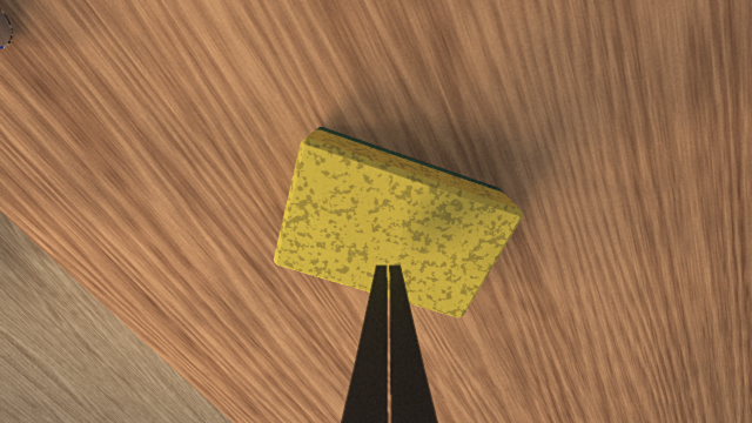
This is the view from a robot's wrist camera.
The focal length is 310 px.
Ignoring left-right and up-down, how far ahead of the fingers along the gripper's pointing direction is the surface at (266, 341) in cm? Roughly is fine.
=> Around 4 cm
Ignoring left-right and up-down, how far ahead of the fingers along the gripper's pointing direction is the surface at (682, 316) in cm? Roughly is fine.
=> Around 4 cm
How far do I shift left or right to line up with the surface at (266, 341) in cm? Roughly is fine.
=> Left: 7 cm
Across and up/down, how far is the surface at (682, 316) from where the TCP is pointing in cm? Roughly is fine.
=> Right: 16 cm, down: 5 cm
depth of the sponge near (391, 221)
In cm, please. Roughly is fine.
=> Around 12 cm
